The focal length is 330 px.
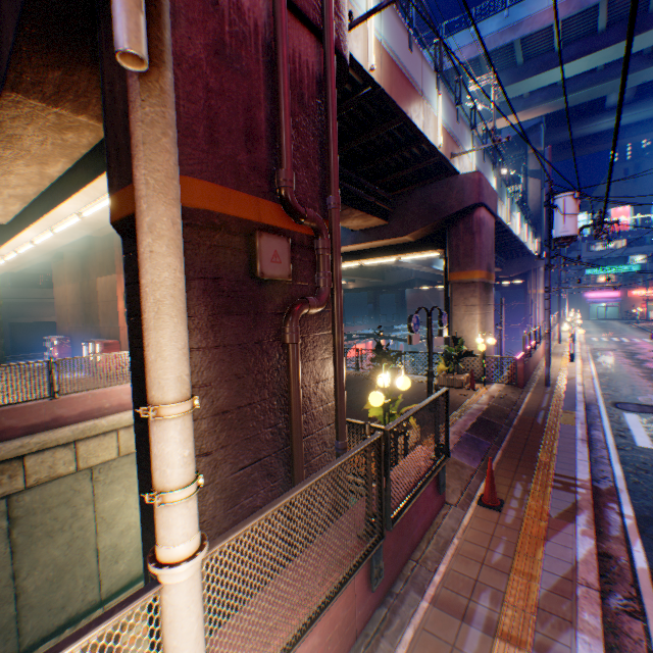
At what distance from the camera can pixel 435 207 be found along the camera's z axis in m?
14.9

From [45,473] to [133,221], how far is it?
10.0 metres

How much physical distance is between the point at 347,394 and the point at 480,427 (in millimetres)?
5239

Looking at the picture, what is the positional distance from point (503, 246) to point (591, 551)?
1330 inches

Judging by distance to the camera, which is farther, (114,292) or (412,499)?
(114,292)

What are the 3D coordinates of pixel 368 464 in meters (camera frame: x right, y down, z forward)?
(0.48, 1.56, 3.69)

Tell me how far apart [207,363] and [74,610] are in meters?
12.5

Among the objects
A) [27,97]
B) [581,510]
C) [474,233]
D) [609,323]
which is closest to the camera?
[27,97]

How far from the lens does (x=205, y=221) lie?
12.2 ft

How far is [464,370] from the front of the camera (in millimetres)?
15195

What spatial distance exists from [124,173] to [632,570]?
8491 millimetres

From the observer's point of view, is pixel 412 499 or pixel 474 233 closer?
pixel 412 499

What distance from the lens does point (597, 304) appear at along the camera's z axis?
64.1 meters

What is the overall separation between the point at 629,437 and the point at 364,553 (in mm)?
9883

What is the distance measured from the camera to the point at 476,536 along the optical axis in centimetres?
511

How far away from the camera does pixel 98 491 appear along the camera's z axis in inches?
423

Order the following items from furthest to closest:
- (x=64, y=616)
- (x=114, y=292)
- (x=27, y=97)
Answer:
1. (x=114, y=292)
2. (x=64, y=616)
3. (x=27, y=97)

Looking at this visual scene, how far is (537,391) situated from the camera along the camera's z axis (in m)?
13.3

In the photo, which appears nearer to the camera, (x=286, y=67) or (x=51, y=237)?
(x=286, y=67)

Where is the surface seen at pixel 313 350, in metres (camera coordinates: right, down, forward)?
(-0.21, 0.39, 5.28)

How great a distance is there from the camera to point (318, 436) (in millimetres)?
5402

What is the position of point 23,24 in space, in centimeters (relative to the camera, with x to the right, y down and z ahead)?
(-381, -379, 411)

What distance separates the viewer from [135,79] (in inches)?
59.3
